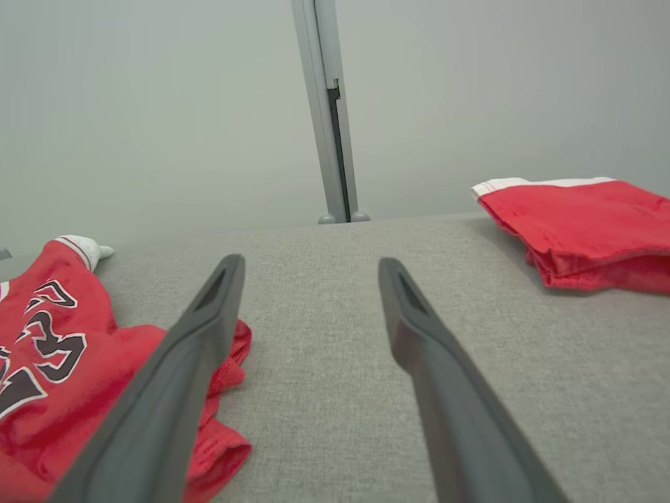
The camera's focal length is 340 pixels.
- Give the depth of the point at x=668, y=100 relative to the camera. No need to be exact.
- Around 21 in
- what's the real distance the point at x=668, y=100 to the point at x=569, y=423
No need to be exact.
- Around 25 in
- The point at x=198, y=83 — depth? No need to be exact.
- Around 24 in
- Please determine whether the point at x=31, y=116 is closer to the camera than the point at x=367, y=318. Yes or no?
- No
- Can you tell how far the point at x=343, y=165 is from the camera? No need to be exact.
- Around 26 in
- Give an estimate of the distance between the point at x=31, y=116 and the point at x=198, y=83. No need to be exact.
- Around 16 in
